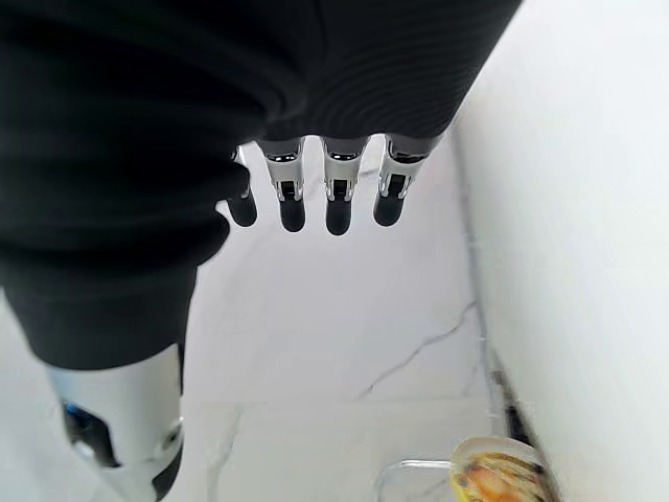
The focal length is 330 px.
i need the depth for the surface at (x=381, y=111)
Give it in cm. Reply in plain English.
8 centimeters, roughly.
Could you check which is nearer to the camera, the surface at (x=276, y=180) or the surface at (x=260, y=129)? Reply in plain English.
The surface at (x=260, y=129), it seems.
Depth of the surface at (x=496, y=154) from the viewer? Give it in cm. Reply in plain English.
Approximately 41 centimeters.
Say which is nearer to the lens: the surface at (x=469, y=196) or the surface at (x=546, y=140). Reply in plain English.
Pretty sure it's the surface at (x=546, y=140).
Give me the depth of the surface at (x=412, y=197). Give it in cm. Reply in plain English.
About 70 centimeters.
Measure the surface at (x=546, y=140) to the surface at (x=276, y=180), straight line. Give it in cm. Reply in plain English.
Estimated: 22 centimeters.
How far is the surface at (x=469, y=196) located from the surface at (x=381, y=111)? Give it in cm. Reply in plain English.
Best guess: 66 centimeters.
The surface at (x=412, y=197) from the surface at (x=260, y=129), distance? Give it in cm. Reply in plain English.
They're about 68 centimeters apart.
